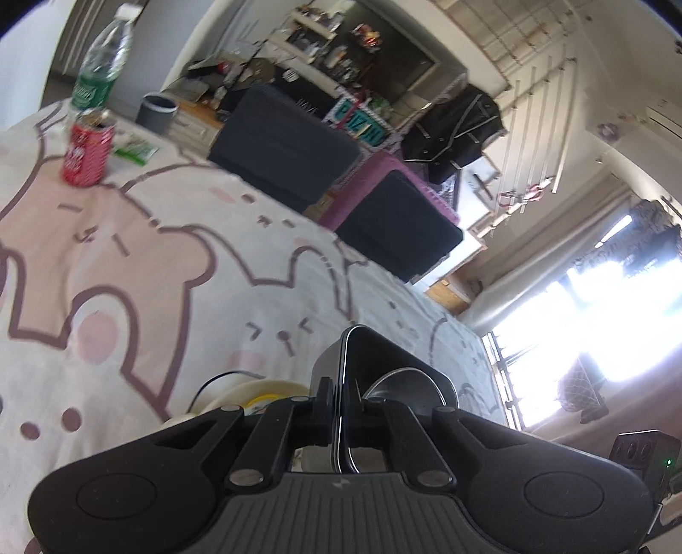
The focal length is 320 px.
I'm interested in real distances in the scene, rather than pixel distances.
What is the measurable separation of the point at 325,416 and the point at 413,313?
2.013 ft

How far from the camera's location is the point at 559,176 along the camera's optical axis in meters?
1.85

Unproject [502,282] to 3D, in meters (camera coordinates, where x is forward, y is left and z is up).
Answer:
(2.755, -1.551, 0.278)

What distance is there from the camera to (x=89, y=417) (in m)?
0.20

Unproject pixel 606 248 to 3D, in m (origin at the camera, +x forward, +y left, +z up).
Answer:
(1.941, -2.250, 0.530)

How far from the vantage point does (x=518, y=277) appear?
104.57 inches

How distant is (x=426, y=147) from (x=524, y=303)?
5.989 feet

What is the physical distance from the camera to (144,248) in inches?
13.01

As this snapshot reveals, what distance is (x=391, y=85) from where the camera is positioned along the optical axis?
1869mm

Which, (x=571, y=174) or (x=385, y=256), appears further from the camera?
(x=571, y=174)

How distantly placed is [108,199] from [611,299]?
3102 millimetres

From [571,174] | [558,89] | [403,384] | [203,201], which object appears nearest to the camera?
[403,384]

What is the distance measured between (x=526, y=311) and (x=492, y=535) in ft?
10.91

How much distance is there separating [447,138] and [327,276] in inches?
66.33

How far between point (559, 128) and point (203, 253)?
2481mm

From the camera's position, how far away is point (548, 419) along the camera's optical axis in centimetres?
196.9

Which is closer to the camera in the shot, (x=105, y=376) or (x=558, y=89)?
(x=105, y=376)

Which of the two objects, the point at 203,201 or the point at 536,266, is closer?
the point at 203,201

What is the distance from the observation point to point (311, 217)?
221.5cm

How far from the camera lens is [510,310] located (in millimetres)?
2773

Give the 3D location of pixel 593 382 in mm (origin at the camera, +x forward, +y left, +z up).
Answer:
(1398, -1497, -421)

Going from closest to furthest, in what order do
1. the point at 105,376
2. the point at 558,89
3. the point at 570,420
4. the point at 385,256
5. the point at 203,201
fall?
1. the point at 105,376
2. the point at 203,201
3. the point at 385,256
4. the point at 558,89
5. the point at 570,420

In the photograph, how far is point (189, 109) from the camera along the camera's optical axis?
5.041ft
